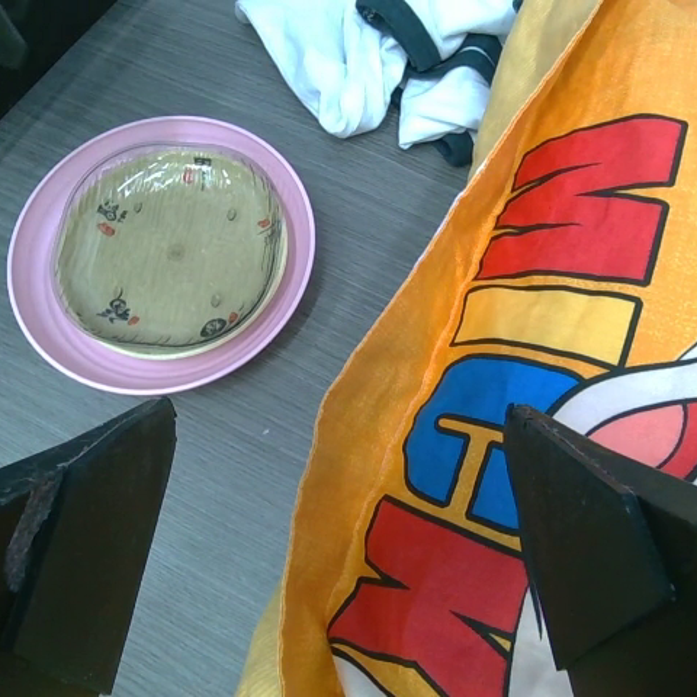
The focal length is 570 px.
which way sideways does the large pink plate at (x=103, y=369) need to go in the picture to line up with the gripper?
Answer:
right
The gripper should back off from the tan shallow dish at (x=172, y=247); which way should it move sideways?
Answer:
right
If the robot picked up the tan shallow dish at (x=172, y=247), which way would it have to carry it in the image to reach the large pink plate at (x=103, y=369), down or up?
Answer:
down
